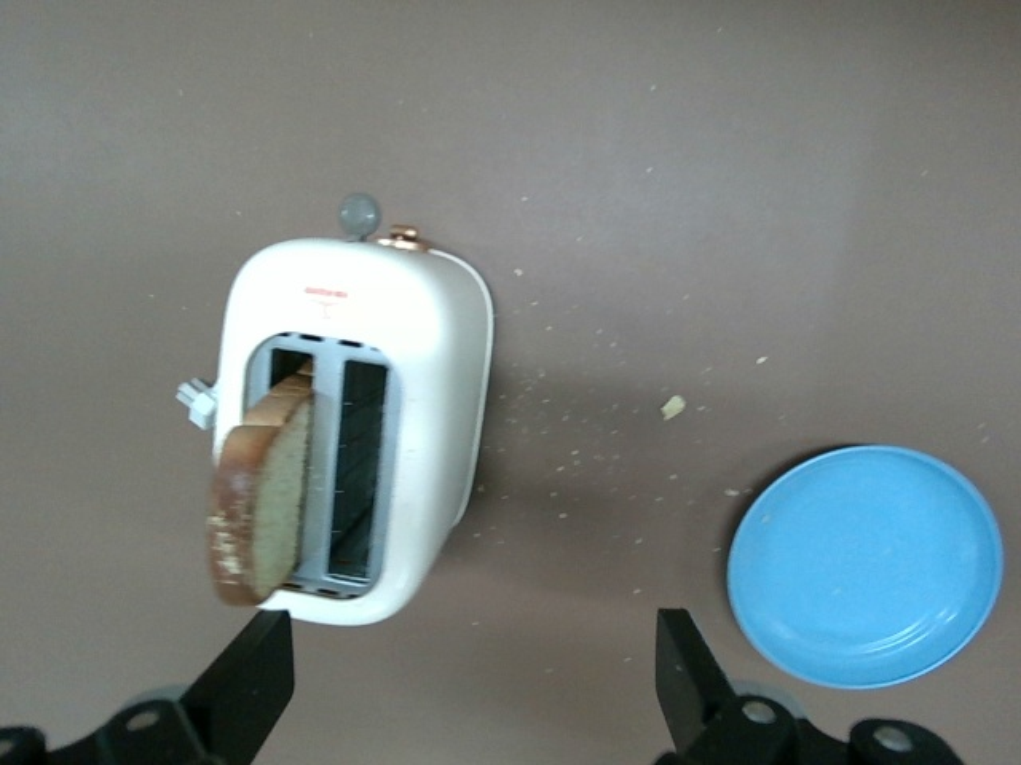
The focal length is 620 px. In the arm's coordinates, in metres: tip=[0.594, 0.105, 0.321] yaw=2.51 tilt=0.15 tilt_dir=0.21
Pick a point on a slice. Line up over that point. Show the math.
Slice: at (256, 502)
Where the gripper would land: (545, 384)
Error right in the picture ≈ -0.121 m
Error up in the picture ≈ -0.012 m
Picture right, in the arm's axes = (cos(yaw), sin(yaw)) = (cos(2.51), sin(2.51)) = (-0.807, 0.590)
Picture up, in the arm's axes = (-sin(yaw), cos(yaw)) = (-0.590, -0.807)
Move = error right × picture right + error up × picture up = -0.121 × (-0.807, 0.590) + (-0.012) × (-0.590, -0.807) = (0.105, -0.062) m
New position = tip + move = (0.594, 0.105) + (0.105, -0.062) = (0.699, 0.043) m
Distance to move = √(0.105² + (-0.062)²) = 0.122 m
Lined up already (within 0.02 m)? 0.122 ≥ 0.02, so no
